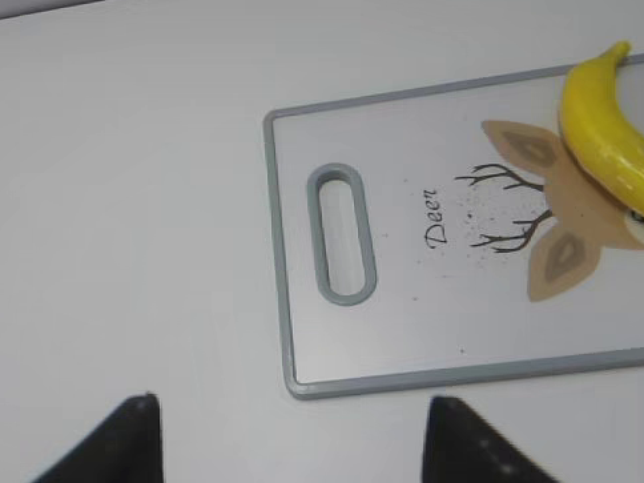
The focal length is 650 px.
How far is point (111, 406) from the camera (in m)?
0.428
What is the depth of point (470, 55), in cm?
50.9
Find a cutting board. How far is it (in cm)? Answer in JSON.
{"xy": [451, 252], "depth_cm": 43.7}
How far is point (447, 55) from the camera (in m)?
0.512
